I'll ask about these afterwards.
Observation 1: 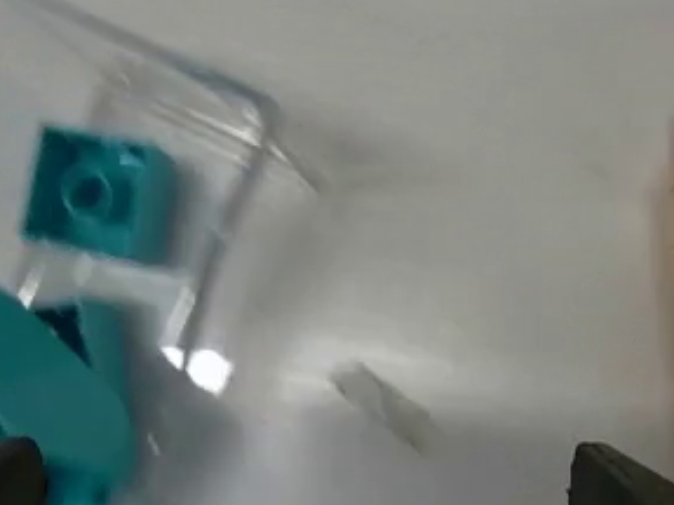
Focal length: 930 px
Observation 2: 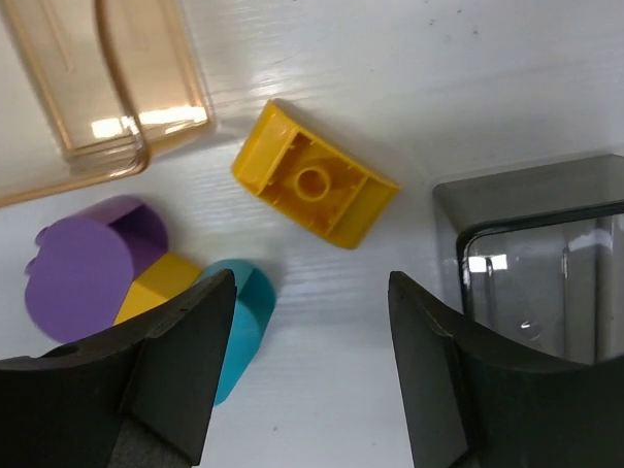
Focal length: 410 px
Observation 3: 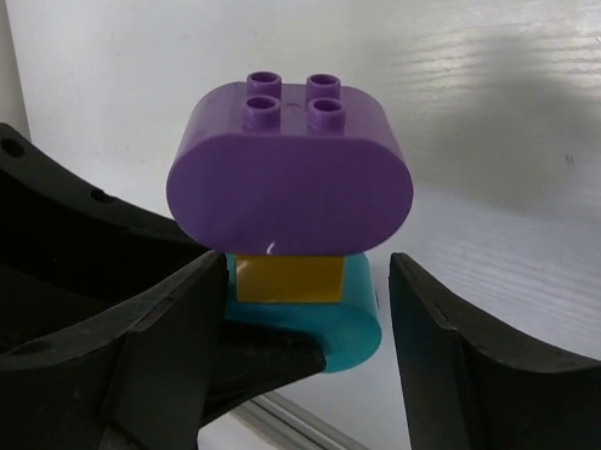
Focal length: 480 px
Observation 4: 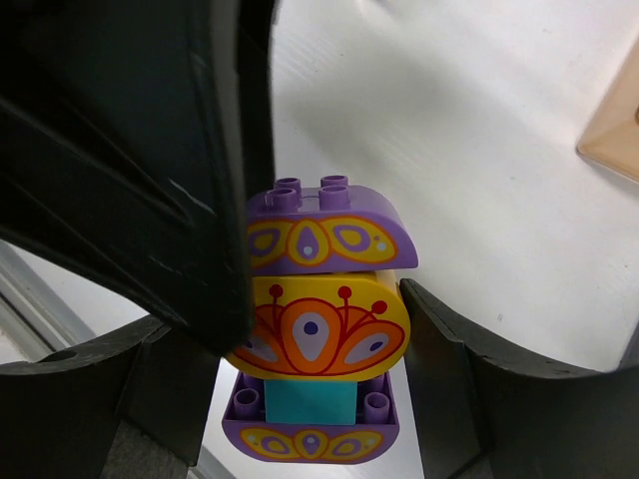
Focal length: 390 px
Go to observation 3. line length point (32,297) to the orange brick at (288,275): 0.07 m
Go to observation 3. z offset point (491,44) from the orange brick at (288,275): 0.05 m
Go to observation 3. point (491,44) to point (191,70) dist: 0.23 m
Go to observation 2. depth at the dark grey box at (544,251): 0.17 m
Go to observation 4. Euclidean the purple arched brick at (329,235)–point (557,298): 0.19 m
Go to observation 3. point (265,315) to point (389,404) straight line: 0.17 m
